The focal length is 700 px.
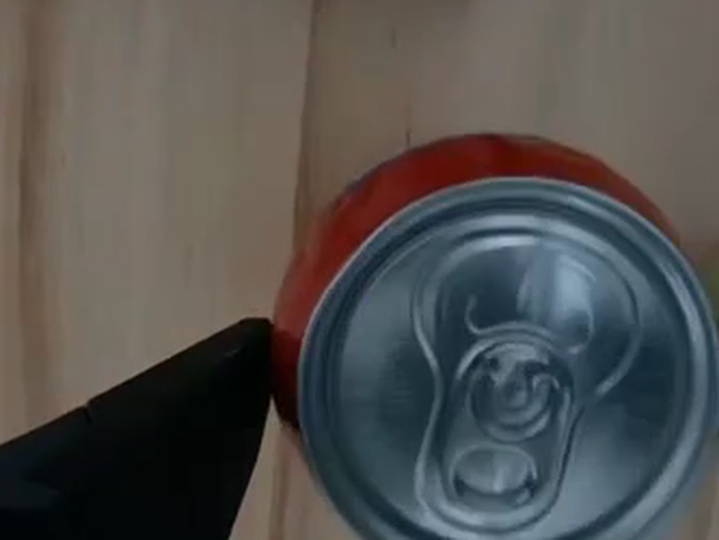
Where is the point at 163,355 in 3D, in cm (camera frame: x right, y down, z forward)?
(-5.7, 2.5, 21.3)

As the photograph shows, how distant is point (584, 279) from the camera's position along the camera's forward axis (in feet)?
0.268

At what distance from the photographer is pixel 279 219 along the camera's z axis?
20.6 centimetres

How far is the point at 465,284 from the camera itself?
0.272 ft

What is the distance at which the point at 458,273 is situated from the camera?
0.272ft

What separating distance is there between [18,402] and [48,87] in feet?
0.301

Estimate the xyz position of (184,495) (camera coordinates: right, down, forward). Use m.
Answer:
(-0.019, 0.025, 0.080)

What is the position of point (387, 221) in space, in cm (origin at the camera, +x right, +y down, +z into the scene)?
(0.3, -0.6, 8.3)

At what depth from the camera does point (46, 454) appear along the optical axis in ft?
0.222

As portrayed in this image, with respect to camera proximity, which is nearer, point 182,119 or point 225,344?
point 225,344

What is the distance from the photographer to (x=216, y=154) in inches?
8.06

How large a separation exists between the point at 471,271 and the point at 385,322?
0.040ft

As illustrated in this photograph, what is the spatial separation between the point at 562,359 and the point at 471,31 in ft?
0.457

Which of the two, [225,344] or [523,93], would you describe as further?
[523,93]

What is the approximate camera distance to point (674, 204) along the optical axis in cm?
20.1

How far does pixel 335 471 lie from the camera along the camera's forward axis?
3.40 inches

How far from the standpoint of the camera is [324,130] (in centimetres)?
20.3

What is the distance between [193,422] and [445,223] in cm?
3.6

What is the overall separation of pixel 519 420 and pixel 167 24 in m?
0.163

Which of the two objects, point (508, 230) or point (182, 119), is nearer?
point (508, 230)

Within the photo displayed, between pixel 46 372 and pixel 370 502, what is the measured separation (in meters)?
0.159
